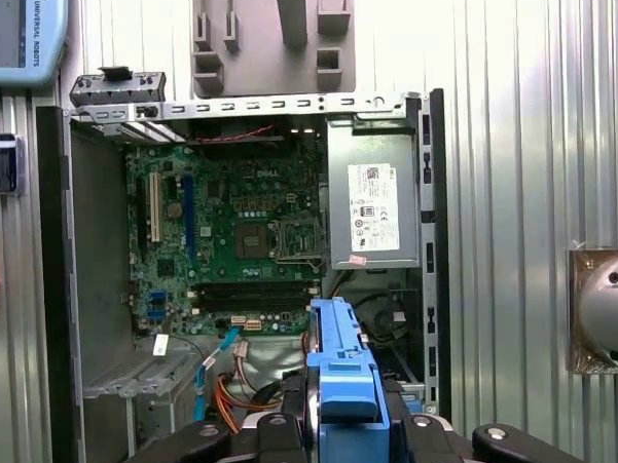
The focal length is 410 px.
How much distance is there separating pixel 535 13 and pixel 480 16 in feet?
0.23

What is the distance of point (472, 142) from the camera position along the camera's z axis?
0.52 metres

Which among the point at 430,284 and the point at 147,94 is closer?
the point at 430,284

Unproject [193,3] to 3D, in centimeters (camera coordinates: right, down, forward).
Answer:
(-14.5, -28.8, 51.1)

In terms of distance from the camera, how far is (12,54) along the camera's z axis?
1.634 ft

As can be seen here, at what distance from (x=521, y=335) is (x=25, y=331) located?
2.156ft

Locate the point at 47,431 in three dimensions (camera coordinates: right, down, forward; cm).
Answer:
(-35.3, 27.1, 53.8)

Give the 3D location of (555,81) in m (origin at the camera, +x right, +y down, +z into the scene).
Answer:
(0.314, -0.191, 0.516)

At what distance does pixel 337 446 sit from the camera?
4.66 inches

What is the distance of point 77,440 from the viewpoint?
0.36 meters

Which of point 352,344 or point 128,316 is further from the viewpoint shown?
point 128,316

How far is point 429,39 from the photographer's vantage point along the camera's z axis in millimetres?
519

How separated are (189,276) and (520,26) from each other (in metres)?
0.53

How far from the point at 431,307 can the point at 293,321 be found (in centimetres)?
20.6

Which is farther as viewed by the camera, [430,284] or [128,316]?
[128,316]

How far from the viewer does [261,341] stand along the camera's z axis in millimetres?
520

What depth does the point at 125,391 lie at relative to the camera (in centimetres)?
37.3

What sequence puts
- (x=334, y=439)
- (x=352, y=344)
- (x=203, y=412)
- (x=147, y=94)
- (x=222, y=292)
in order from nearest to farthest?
1. (x=334, y=439)
2. (x=352, y=344)
3. (x=147, y=94)
4. (x=203, y=412)
5. (x=222, y=292)

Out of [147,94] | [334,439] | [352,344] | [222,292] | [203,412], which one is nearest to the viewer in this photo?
[334,439]

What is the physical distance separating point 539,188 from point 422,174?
10.04 inches

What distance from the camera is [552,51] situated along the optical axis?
515mm

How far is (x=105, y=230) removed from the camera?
1.484 feet

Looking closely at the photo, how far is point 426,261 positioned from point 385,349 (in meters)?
0.18
